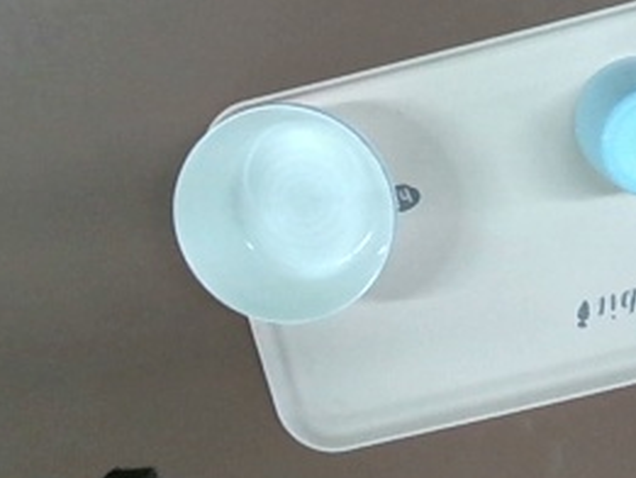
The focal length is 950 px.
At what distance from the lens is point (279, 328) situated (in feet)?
1.959

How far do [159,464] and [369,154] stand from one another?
258 millimetres

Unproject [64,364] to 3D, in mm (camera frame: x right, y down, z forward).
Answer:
(-151, 74, 633)

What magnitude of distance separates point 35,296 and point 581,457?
34.8cm

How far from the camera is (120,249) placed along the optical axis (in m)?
0.607

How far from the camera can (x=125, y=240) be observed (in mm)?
605

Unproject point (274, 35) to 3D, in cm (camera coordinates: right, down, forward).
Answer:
(-2.5, -11.8, 55.4)

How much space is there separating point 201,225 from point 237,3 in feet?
0.425

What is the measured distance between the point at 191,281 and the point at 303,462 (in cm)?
13.2

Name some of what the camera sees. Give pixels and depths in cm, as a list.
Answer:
- tray (522, 371): 57.1 cm

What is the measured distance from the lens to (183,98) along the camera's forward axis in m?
0.575

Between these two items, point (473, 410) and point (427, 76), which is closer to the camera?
point (427, 76)

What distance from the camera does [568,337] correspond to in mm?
559

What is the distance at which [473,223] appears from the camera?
21.86 inches

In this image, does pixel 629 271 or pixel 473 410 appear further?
pixel 473 410

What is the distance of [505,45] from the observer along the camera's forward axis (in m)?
0.525

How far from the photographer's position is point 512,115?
53.4 centimetres
